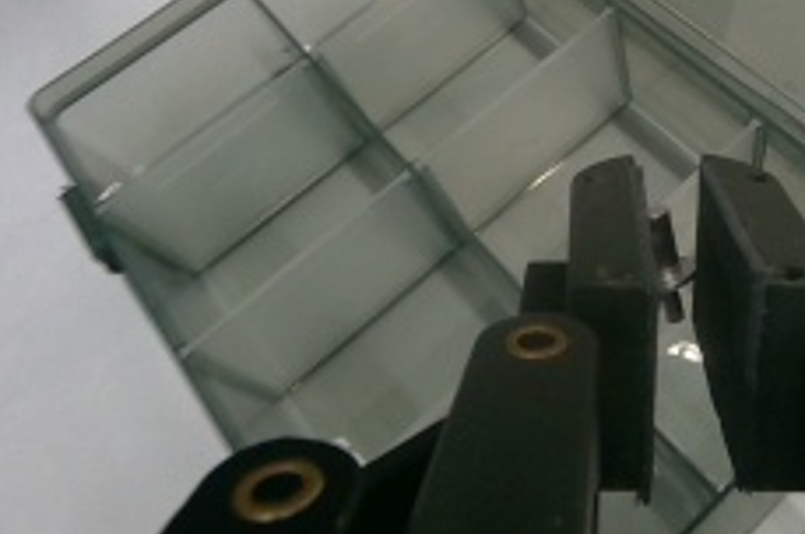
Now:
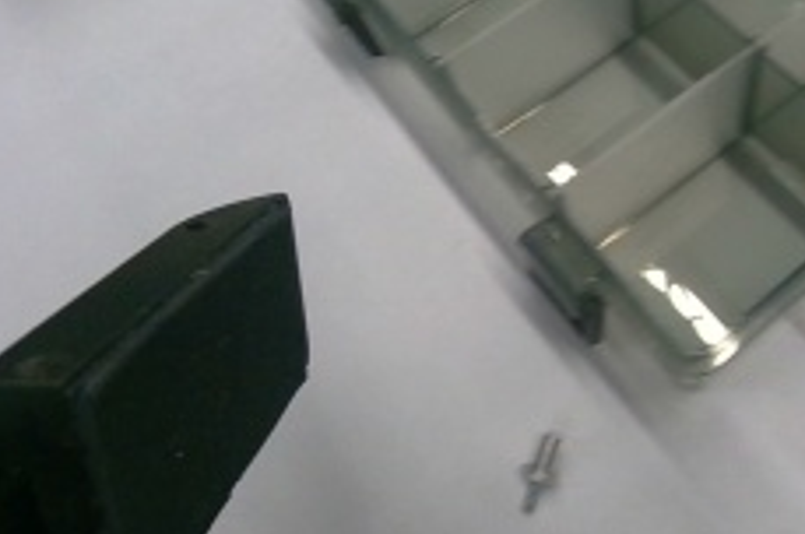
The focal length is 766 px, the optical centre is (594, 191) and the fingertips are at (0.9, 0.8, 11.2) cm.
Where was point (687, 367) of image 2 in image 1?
out of view
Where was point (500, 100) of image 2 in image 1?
[305, 343]
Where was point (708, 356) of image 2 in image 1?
out of view
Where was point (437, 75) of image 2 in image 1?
[185, 364]
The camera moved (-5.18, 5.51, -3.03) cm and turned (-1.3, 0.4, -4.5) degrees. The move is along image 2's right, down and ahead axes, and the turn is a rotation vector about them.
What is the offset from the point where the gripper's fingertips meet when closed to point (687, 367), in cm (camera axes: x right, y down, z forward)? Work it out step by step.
Same point in image 1: out of view, so can't triangulate
Depth: about 15.4 cm
Right of the camera = (x - centre x) * depth / focal length = (687 - 594) * 15.4 / 766 = 1.9 cm
Down from the camera = (y - centre y) * depth / focal length = (367 - 191) * 15.4 / 766 = 3.5 cm
Offset = (right, down, depth) - fingertips = (1.9, 3.5, 15.4) - (0.9, 0.8, 11.2) = (1.0, 2.7, 4.2) cm
Would closing now pinch that exact spot? no
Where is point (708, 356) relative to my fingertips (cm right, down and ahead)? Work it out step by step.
Same point in image 1: out of view, so can't triangulate
Depth: about 15.2 cm
Right of the camera = (x - centre x) * depth / focal length = (708 - 594) * 15.2 / 766 = 2.3 cm
Down from the camera = (y - centre y) * depth / focal length = (356 - 191) * 15.2 / 766 = 3.3 cm
Offset = (right, down, depth) - fingertips = (2.3, 3.3, 15.2) - (0.9, 0.8, 11.2) = (1.4, 2.5, 4.0) cm
Would closing now pinch that exact spot? no
